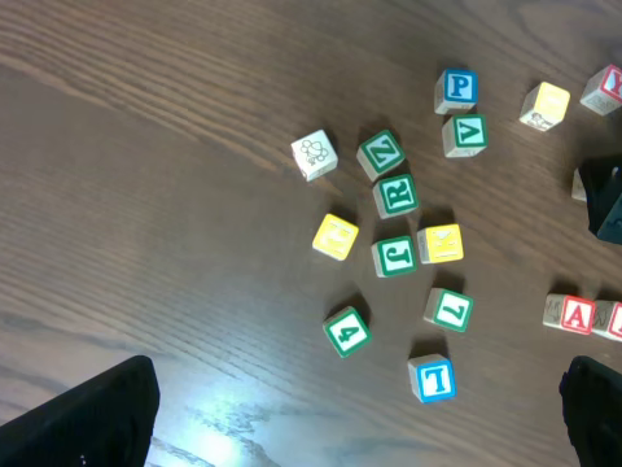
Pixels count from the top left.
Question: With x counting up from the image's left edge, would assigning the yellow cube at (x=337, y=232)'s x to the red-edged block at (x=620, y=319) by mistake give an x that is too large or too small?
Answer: too small

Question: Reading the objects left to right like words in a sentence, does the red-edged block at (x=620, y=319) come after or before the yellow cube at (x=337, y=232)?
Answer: after

